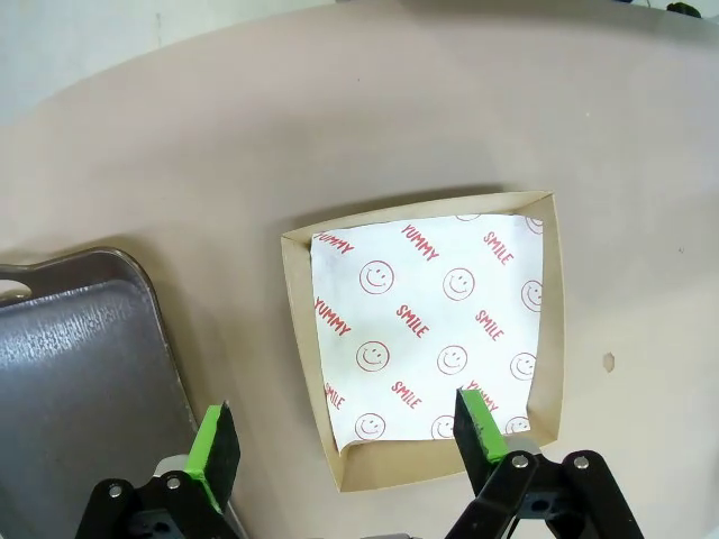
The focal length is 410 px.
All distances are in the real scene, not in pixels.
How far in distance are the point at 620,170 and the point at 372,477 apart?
0.240 meters

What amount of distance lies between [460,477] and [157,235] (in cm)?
23.8

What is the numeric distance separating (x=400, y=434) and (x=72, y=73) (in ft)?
0.974

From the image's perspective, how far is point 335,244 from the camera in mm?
207

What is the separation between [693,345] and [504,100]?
0.796ft

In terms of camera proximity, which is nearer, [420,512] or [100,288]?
[100,288]

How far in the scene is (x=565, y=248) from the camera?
219mm

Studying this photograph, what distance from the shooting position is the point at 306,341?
0.202 meters

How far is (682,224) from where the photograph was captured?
0.726 feet

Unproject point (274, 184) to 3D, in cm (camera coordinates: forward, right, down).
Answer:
(20.3, -4.0, -4.8)

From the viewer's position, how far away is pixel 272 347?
0.715ft

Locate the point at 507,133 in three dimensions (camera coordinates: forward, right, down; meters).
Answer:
(0.205, 0.086, -0.080)

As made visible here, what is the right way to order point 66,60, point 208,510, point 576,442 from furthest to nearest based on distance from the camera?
point 576,442 > point 66,60 > point 208,510

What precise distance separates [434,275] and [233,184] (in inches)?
4.55

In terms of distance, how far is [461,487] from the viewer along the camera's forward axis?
0.243 m

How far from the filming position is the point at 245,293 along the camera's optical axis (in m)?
0.212

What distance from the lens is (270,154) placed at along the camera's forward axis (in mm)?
200

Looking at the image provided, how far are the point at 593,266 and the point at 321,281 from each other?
16.6 cm

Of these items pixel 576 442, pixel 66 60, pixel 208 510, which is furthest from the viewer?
pixel 576 442

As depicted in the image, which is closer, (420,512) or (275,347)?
(275,347)

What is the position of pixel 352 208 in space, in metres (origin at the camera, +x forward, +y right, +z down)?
(0.208, 0.000, -0.036)

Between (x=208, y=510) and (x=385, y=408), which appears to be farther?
(x=385, y=408)

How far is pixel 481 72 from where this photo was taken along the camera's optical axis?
19.9 centimetres
